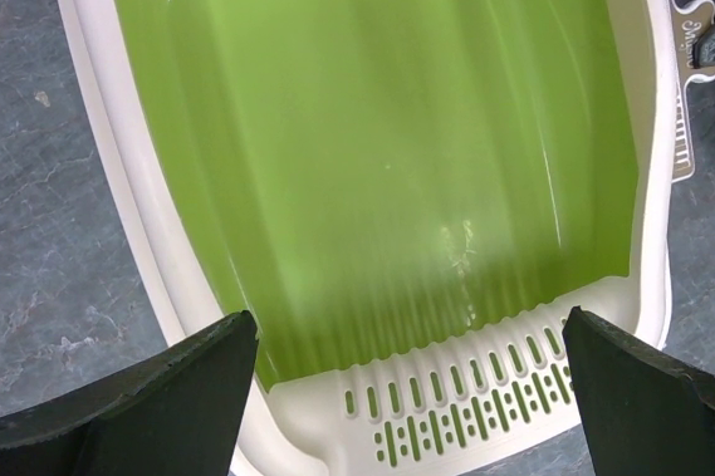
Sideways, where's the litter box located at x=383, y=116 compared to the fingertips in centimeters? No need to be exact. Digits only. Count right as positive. -2
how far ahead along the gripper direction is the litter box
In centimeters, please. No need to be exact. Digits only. 22
